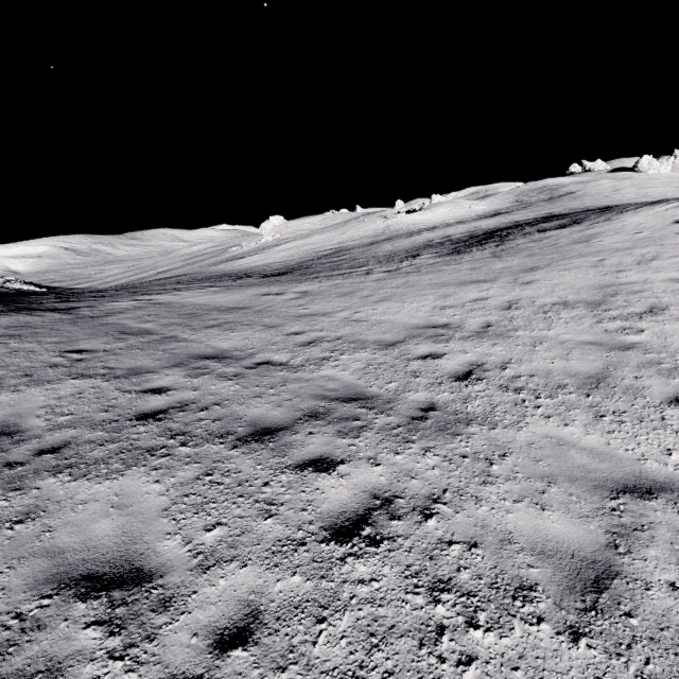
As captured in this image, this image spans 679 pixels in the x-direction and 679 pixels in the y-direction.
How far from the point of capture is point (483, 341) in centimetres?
809

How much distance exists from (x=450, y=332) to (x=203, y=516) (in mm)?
7023

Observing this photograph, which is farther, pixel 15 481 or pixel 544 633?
pixel 15 481

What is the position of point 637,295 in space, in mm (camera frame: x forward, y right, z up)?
(9164, 8033, 1188)

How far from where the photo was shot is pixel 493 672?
248 cm

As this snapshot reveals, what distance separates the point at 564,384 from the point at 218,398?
6.39 metres

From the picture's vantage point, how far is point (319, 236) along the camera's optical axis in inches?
1865

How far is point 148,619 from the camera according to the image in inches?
112

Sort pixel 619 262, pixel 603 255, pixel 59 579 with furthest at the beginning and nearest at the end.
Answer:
pixel 603 255
pixel 619 262
pixel 59 579

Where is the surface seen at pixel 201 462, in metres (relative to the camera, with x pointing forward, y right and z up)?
(4.63, -1.89, -1.67)

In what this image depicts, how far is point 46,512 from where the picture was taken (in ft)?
12.6

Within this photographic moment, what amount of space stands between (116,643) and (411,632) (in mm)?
2337

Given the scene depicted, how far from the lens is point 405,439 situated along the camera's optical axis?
5023 mm

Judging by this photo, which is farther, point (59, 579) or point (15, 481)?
point (15, 481)

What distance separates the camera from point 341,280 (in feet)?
55.9

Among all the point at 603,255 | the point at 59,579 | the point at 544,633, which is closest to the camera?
the point at 544,633

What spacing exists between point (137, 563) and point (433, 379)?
17.6 feet

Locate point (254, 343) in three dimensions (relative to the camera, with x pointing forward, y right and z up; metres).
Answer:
(9.49, -2.39, -0.10)

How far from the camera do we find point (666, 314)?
800 centimetres

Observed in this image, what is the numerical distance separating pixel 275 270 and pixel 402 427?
25040mm

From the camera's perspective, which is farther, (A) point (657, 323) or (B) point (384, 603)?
(A) point (657, 323)

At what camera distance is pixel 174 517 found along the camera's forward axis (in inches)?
149

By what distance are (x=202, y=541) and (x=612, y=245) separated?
1693 centimetres
